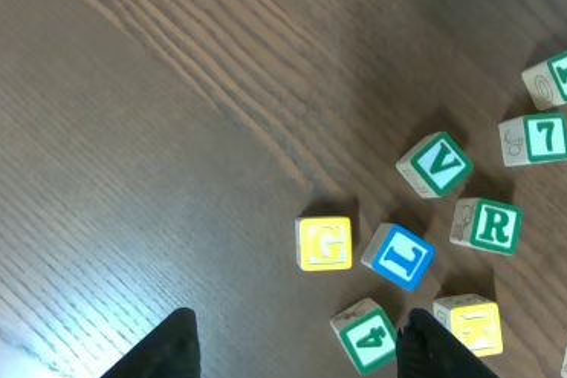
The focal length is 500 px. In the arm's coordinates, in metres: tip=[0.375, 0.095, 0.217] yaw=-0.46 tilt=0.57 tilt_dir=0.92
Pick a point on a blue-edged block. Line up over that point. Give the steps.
Blue-edged block: at (399, 254)
Where the gripper would land: (252, 252)
Error right in the picture ≈ 0.087 m
Error up in the picture ≈ 0.001 m
Picture right, in the arm's axes = (cos(yaw), sin(yaw)) = (cos(-0.46), sin(-0.46)) = (0.896, -0.444)
Picture up, in the arm's axes = (-sin(yaw), cos(yaw)) = (0.444, 0.896)
Move = error right * picture right + error up * picture up = 0.087 * (0.896, -0.444) + 0.001 * (0.444, 0.896) = (0.078, -0.038) m
New position = tip + move = (0.375, 0.095) + (0.078, -0.038) = (0.453, 0.057) m
Distance to move = sqrt(0.078^2 + (-0.038)^2) = 0.087 m
Lined up before moving (within 0.02 m)? 0.087 >= 0.02, so no
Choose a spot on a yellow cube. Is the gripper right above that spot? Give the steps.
Yellow cube: at (324, 237)
Where the gripper would land: (252, 252)
Error right in the picture ≈ 0.042 m
Error up in the picture ≈ 0.011 m
Picture right, in the arm's axes = (cos(yaw), sin(yaw)) = (cos(-0.46), sin(-0.46)) = (0.896, -0.444)
Picture up, in the arm's axes = (-sin(yaw), cos(yaw)) = (0.444, 0.896)
Move = error right * picture right + error up * picture up = 0.042 * (0.896, -0.444) + 0.011 * (0.444, 0.896) = (0.043, -0.009) m
New position = tip + move = (0.375, 0.095) + (0.043, -0.009) = (0.418, 0.086) m
Distance to move = sqrt(0.043^2 + (-0.009)^2) = 0.044 m
Lined up (within 0.02 m)? 0.044 >= 0.02, so no
